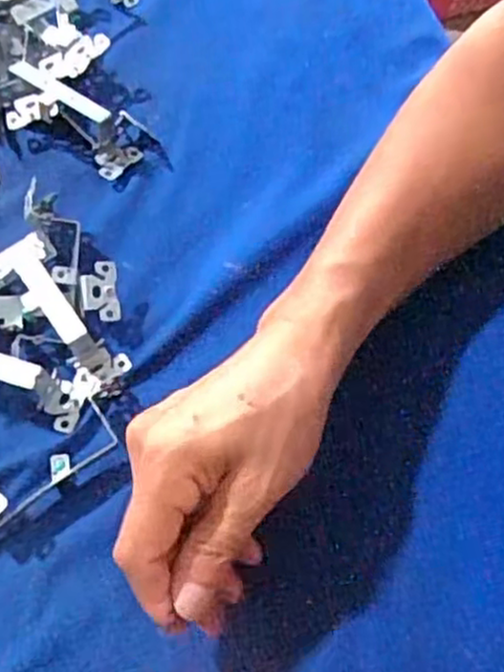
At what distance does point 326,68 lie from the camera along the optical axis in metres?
0.479

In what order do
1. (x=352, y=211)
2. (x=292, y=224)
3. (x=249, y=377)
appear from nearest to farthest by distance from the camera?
(x=249, y=377), (x=352, y=211), (x=292, y=224)

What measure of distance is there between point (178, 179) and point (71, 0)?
138 millimetres

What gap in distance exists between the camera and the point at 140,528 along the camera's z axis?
11.73 inches

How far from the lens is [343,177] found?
0.436m

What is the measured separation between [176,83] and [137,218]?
0.106 metres

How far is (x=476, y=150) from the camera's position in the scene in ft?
1.221

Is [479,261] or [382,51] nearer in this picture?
[479,261]

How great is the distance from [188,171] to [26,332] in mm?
142

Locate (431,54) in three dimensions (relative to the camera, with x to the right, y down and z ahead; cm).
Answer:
(11.9, -18.6, 46.8)

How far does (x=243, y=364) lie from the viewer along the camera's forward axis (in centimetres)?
33.0

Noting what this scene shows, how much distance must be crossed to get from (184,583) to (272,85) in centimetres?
32.3

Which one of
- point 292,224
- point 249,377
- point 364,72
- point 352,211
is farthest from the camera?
point 364,72

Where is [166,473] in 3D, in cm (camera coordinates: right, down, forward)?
(-3.4, 5.6, 29.6)

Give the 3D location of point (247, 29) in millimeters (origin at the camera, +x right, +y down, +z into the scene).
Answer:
(-3, -214, 500)

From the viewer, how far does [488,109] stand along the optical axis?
1.221ft

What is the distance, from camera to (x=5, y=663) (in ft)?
1.136

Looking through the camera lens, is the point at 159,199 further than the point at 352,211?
Yes

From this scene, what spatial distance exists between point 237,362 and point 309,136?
19.1cm

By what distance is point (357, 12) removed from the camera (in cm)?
49.4

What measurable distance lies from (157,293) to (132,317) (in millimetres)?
20

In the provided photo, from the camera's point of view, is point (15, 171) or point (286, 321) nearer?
point (286, 321)

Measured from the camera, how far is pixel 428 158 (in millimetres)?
371
